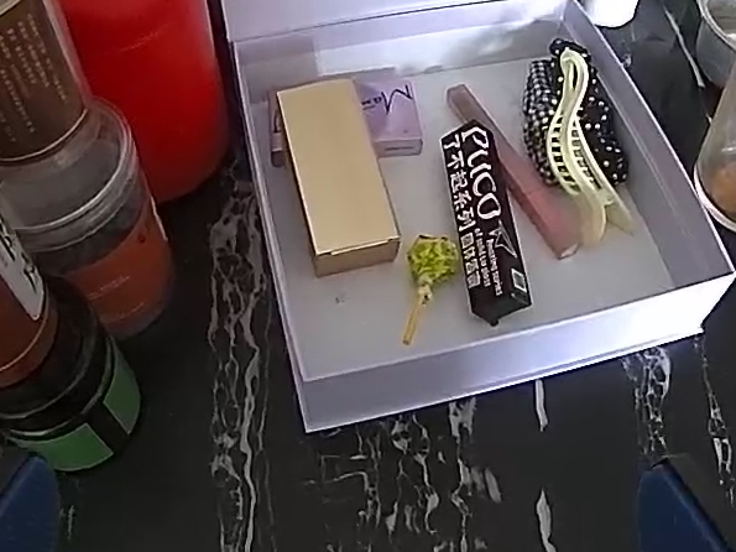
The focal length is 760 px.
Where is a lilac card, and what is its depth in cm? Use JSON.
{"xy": [391, 114], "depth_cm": 45.7}
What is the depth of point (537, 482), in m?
0.351
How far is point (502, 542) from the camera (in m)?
0.336
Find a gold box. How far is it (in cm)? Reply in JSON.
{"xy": [335, 180], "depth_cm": 39.6}
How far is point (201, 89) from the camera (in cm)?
39.9
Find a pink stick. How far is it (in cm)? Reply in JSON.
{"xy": [512, 173], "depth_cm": 43.5}
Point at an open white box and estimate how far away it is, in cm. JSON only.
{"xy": [692, 260], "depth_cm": 38.3}
